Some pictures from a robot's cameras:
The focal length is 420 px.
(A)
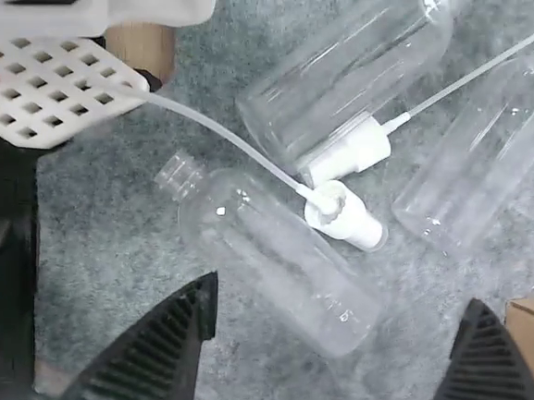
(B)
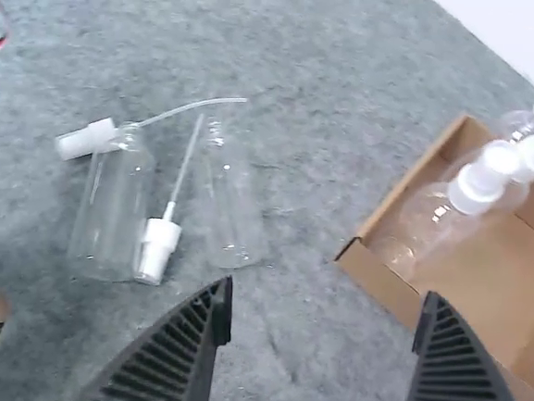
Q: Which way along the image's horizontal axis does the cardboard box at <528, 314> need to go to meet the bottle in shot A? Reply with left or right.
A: Left.
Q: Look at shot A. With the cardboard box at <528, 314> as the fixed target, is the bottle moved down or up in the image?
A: Down.
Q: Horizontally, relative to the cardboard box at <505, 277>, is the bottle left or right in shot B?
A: Left.
